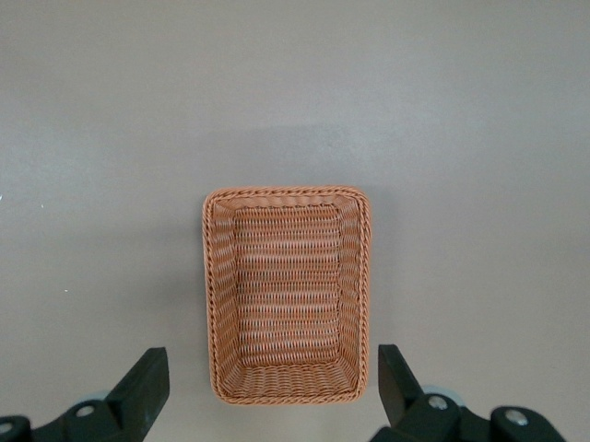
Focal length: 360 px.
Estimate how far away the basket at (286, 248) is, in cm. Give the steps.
Real span ≈ 33.5 cm
Opposite edges: (286, 187), (288, 403)
Apparent span = √((288 − 286)² + (403 − 187)²) = 216 px
Depth = focal length × real span ÷ apparent span = 360 × 33.5 ÷ 216 = 55.8 cm
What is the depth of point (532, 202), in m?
0.574
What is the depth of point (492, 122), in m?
0.557
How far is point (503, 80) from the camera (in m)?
0.548
